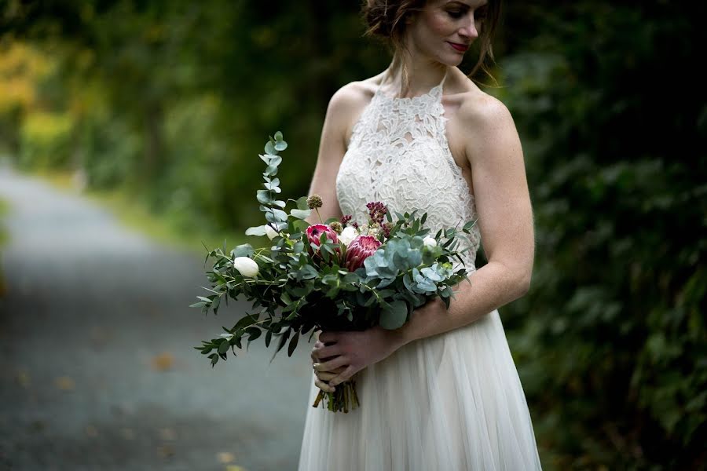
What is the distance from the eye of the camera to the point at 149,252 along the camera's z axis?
15156 mm

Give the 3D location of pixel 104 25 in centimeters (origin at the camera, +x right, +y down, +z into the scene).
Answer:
(-424, -358, 1349)

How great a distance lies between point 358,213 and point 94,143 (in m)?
32.8

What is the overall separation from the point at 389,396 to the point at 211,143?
14.9 m

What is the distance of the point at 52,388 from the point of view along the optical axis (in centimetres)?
664

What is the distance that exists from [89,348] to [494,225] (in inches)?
257

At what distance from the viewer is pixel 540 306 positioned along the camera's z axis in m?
5.41

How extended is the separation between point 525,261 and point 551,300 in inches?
120

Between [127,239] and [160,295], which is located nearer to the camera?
[160,295]

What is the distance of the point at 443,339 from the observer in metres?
2.47

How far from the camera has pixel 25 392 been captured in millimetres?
6480

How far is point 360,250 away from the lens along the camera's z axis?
7.06ft

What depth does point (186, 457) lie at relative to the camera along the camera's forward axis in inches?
205

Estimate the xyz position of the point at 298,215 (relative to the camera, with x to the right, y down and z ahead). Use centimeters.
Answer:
(-15, -6, 221)

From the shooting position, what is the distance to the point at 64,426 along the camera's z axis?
5.71 m

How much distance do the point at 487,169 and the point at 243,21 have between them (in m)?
10.6

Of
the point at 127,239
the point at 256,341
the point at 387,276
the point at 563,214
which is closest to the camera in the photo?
the point at 387,276

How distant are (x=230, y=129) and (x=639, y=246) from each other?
10.4m

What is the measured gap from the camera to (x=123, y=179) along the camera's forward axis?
30.4 meters

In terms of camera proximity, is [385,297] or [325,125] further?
[325,125]

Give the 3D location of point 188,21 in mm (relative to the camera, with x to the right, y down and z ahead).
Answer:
(-2656, -3439, 12711)

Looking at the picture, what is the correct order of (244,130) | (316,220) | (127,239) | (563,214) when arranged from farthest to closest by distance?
(127,239), (244,130), (563,214), (316,220)

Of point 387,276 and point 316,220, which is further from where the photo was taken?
point 316,220
